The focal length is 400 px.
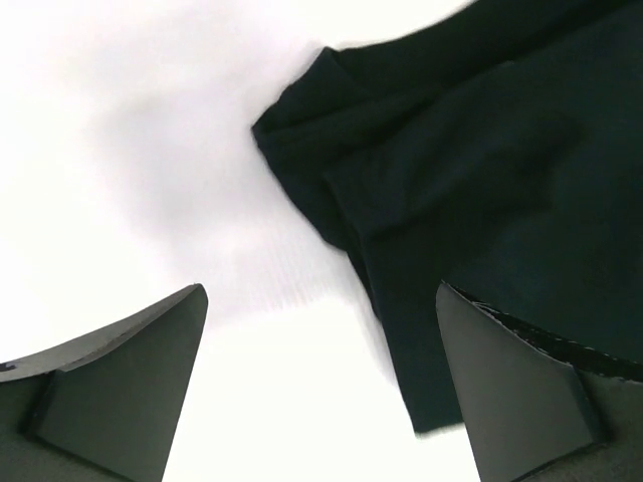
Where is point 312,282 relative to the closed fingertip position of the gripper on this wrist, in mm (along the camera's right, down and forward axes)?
(-2, 1, 82)

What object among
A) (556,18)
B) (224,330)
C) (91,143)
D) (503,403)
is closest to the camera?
(503,403)

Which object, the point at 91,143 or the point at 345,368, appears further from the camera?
the point at 345,368

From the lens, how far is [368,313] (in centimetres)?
23.7

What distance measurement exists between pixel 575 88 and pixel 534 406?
0.565 ft

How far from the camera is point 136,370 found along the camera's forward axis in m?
0.095

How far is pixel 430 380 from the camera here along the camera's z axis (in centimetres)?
21.3

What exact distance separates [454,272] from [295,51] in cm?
14.0

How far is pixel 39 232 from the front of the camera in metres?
0.227

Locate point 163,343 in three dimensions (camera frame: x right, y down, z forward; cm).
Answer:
(-4.4, 2.6, 11.1)

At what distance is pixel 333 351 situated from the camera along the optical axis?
24.5 centimetres

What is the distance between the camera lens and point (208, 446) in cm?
26.9

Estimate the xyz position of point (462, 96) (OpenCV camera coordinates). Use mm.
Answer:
(70, -76, 189)

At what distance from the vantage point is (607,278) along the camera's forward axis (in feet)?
0.691

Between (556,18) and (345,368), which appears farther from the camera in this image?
(345,368)

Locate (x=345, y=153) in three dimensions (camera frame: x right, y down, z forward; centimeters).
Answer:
(1.3, -5.1, 20.1)

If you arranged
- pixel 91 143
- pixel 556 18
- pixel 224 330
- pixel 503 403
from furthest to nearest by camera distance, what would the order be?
1. pixel 224 330
2. pixel 91 143
3. pixel 556 18
4. pixel 503 403

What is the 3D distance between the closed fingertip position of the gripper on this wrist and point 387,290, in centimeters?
6.9

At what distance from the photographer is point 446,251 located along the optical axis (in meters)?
0.205

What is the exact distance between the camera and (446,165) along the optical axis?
0.190 m

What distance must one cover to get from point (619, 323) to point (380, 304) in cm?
13.8

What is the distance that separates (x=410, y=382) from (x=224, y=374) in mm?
117

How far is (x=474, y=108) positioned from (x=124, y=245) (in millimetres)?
205

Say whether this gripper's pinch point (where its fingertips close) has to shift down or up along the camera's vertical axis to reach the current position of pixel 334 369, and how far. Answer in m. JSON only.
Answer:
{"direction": "down", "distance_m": 0.057}

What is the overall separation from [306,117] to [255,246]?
0.077 meters

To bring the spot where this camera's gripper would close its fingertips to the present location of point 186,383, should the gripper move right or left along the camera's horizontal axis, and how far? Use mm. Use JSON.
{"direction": "left", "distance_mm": 42}
